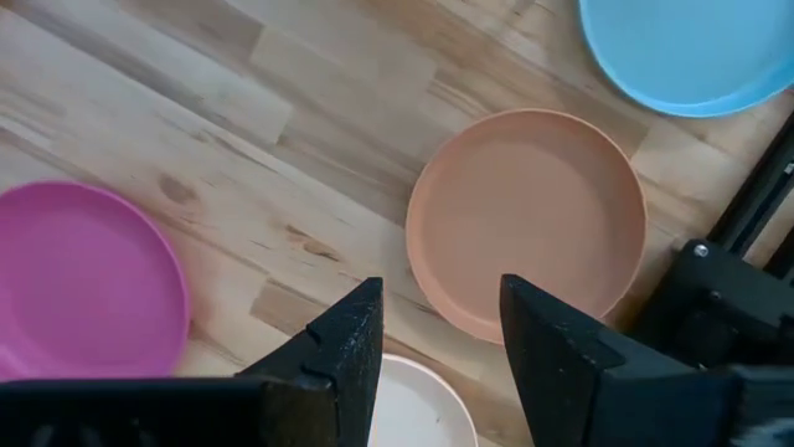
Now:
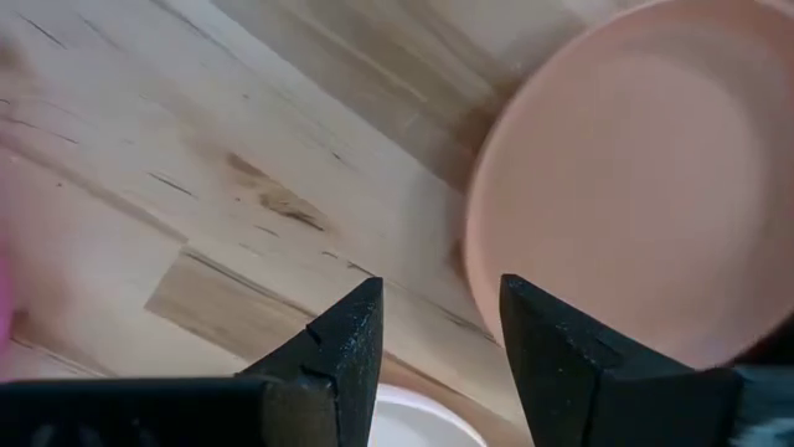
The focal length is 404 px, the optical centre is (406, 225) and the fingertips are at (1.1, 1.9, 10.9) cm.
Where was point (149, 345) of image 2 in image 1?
[251, 337]
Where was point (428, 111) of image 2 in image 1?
[386, 191]
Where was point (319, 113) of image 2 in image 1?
[329, 199]
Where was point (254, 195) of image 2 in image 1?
[301, 245]
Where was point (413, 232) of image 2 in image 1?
[387, 257]
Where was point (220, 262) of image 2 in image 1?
[287, 285]
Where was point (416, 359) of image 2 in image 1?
[402, 336]
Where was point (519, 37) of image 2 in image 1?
[423, 146]
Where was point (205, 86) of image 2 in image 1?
[275, 194]
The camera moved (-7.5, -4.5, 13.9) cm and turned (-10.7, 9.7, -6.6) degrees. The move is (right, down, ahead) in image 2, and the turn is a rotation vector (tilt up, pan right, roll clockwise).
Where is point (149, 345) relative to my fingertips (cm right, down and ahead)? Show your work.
Match in image 1: (251, 337)
Lens distortion: small
Without the rotation = (251, 337) rotated by (10.7, -9.7, 6.6) degrees = (164, 242)
Parallax in y = 242 - 345 = -103 px
Pixels from centre = 242 - 225 = 17 px
Depth = (focal length * move down - pixels from centre * move ahead) / parallax = (404 * (-4.5) - 17 * 13.9) / (-103) = (-1818 - 236.3) / (-103) = -2054.3 / (-103) = 19.9 cm
Right of the camera: about -12.8 cm
Down from the camera: about 6.0 cm
Offset = (right, down, depth) - fingertips = (-12.8, 6.0, 19.9) - (1.1, 1.9, 10.9) = (-13.9, 4.1, 9.0) cm
Is that point where the fingertips would close? no
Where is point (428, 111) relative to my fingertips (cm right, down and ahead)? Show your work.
Match in image 1: (386, 191)
Lens distortion: small
Without the rotation = (386, 191) rotated by (10.7, -9.7, 6.6) degrees = (323, 105)
Parallax in x = 323 - 428 = -105 px
Pixels from centre = 323 - 406 = -83 px
Depth = (focal length * move right - pixels from centre * move ahead) / parallax = (404 * (-7.5) - (-83) * 13.9) / (-105) = (-3030 - (-1153.7)) / (-105) = -1876.3 / (-105) = 17.9 cm
Right of the camera = (x - centre x) * depth / focal length = (428 - 406) * 17.9 / 404 = 1.0 cm
Down from the camera = (y - centre y) * depth / focal length = (111 - 225) * 17.9 / 404 = -5.1 cm
Offset = (right, down, depth) - fingertips = (1.0, -5.1, 17.9) - (1.1, 1.9, 10.9) = (-0.1, -7.0, 7.0) cm
Is that point where the fingertips would close? no
